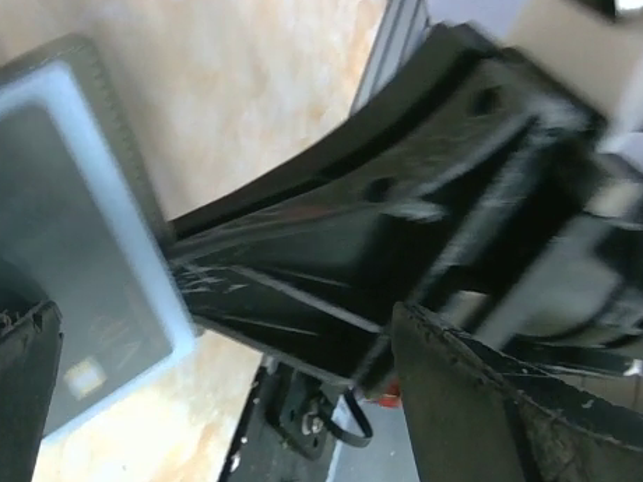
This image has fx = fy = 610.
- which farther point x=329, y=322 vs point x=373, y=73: Point x=373, y=73
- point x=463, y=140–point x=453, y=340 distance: 5.3 centimeters
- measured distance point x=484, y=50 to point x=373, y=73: 29.4 centimeters
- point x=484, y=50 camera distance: 16.5 centimeters
